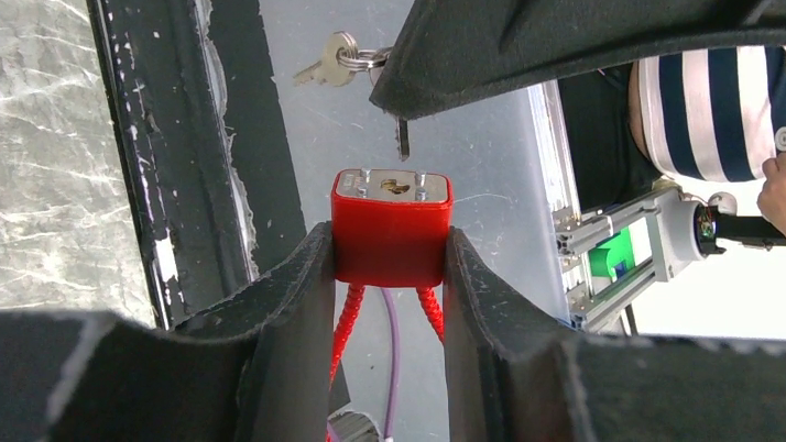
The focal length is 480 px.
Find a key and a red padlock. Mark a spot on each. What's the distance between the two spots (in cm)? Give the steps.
Key: at (328, 73), depth: about 13.1 cm
Red padlock: at (392, 205), depth: about 12.7 cm
Gap across the image: about 4.0 cm
Depth gap = 13.1 - 12.7 = 0.4 cm
Straight-line distance = sqrt(gap across the image^2 + depth gap^2) = sqrt(4.0^2 + 0.4^2) = 4.0 cm
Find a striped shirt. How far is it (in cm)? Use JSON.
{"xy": [723, 95], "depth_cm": 77.1}
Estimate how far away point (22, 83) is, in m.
0.29
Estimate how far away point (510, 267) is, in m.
0.60
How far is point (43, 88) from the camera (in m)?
0.30
